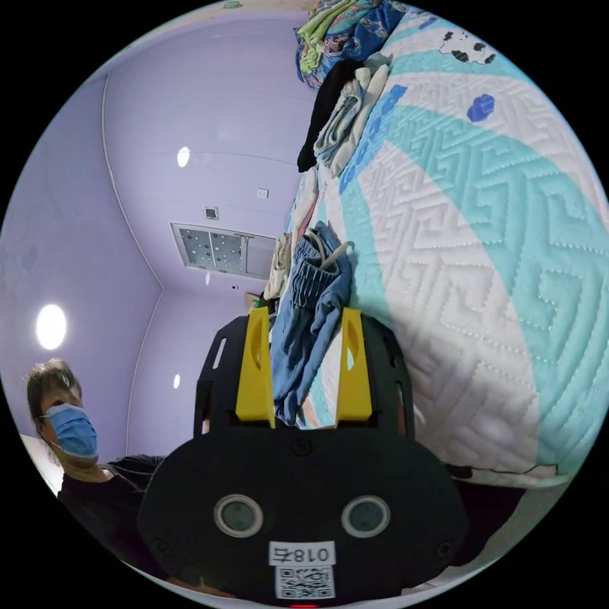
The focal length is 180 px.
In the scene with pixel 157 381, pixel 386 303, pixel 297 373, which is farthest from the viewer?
pixel 157 381

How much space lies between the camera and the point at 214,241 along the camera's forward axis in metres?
1.761

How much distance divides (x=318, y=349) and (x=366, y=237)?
0.434ft

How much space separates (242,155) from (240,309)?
230.2 centimetres

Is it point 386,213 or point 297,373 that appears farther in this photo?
point 297,373

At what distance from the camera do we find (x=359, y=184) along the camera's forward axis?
195 millimetres

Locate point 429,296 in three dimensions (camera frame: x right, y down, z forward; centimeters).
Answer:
(6.4, -0.8, 8.1)

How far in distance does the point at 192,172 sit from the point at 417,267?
69.49 inches

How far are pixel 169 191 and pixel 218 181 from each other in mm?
536

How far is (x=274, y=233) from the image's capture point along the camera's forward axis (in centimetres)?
167.7

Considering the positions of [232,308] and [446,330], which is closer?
[446,330]

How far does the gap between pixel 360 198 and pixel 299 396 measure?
29.9 cm

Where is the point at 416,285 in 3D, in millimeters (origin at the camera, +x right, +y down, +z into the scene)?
(63, -15, 91)

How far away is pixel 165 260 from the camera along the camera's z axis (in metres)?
1.994

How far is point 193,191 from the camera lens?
1.191 m

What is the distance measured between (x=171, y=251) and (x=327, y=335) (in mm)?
2550

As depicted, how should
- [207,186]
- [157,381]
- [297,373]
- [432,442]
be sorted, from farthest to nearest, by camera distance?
[157,381]
[207,186]
[297,373]
[432,442]

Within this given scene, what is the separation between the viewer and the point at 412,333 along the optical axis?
3.50 inches

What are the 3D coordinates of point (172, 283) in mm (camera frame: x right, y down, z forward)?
(-2262, -467, 2507)

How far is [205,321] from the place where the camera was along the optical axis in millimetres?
2648

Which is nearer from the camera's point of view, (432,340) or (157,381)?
(432,340)

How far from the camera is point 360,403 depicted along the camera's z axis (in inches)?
2.49

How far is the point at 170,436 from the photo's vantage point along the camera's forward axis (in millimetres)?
1796
